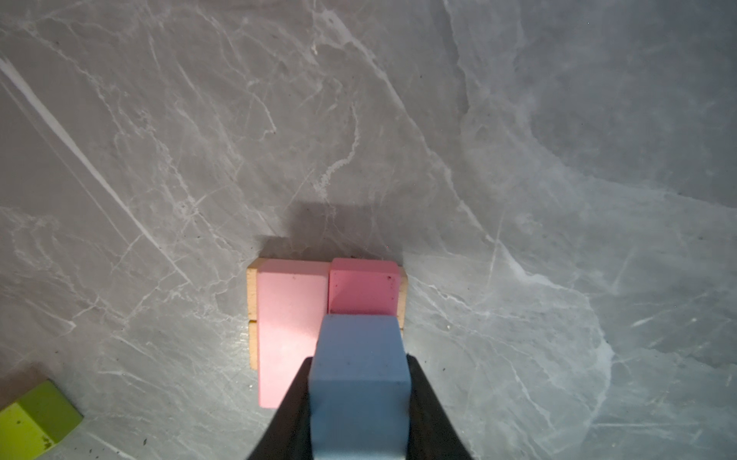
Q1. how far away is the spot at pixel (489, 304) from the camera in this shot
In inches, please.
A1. 5.4 inches

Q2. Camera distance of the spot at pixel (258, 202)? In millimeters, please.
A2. 128 millimeters

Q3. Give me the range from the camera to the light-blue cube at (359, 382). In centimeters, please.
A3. 7.4 centimeters

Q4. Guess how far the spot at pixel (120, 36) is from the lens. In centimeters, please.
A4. 11.4 centimeters

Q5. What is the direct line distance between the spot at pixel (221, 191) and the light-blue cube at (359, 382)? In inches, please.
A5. 4.1 inches

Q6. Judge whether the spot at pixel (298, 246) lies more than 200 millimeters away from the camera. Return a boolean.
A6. false

